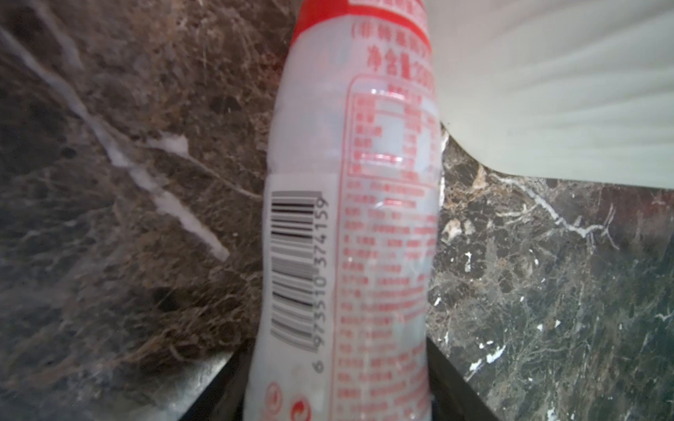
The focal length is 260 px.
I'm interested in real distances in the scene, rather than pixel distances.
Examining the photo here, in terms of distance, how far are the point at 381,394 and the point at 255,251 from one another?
66 millimetres

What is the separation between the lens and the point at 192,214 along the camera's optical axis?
9.4 centimetres

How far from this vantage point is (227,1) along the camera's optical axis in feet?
0.298

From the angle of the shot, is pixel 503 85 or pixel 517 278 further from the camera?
pixel 517 278

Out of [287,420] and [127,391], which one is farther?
[127,391]

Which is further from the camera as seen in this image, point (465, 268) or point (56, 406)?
point (465, 268)

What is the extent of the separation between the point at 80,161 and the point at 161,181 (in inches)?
0.83

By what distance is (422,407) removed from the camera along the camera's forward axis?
0.069 meters

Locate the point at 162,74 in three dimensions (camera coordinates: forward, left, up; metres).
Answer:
(0.085, 0.057, 0.042)

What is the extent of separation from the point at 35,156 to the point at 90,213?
19 millimetres

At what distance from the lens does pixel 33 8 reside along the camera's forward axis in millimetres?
70

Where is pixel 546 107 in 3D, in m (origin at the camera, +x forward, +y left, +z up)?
(0.095, -0.076, 0.035)

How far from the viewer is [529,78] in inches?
3.59

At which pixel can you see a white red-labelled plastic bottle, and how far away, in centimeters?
(348, 217), 6.2 centimeters

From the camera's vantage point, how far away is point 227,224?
0.326 ft

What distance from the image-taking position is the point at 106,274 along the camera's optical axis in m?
0.084

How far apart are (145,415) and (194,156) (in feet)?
0.286

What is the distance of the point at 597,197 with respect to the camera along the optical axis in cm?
23.9
